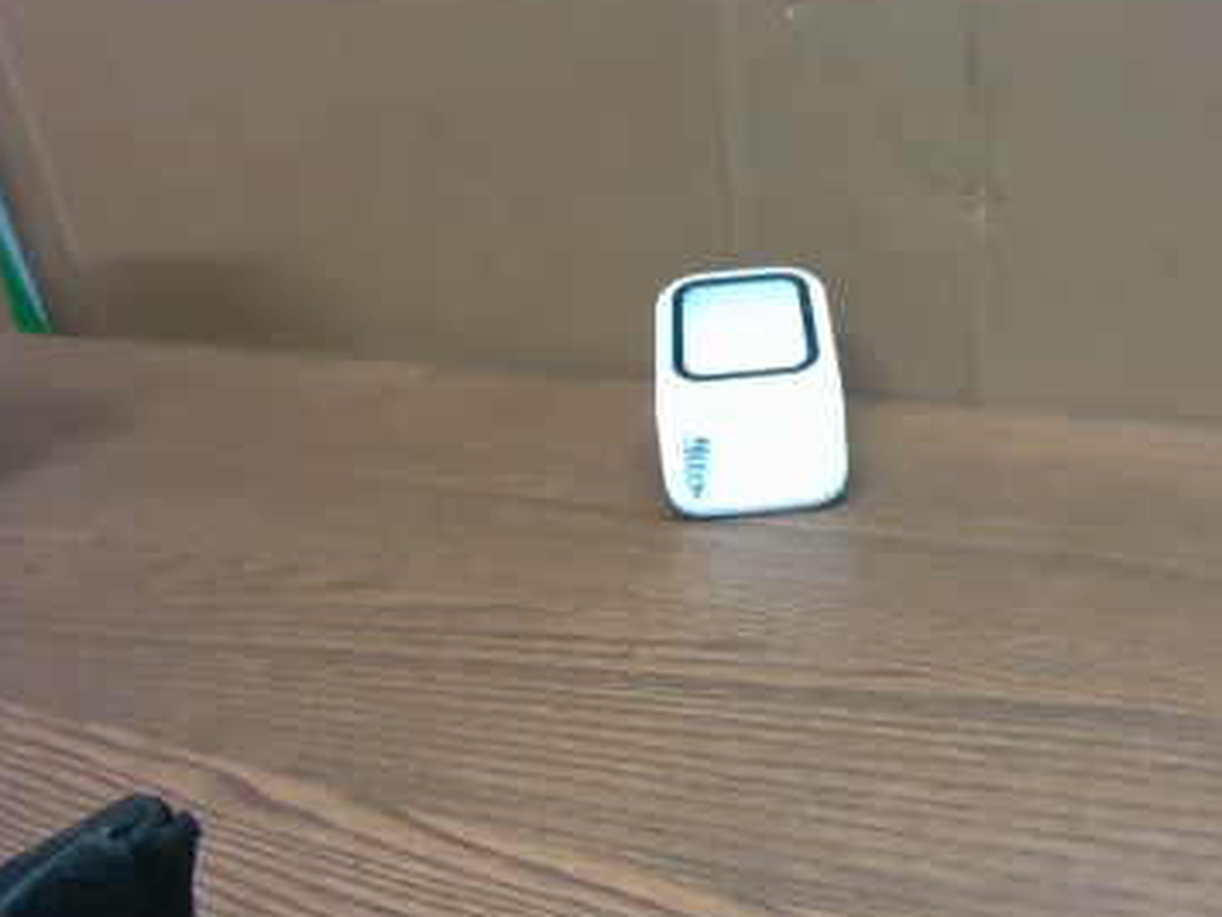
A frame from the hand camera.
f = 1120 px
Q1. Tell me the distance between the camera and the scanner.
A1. ~53cm

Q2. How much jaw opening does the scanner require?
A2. ~9cm

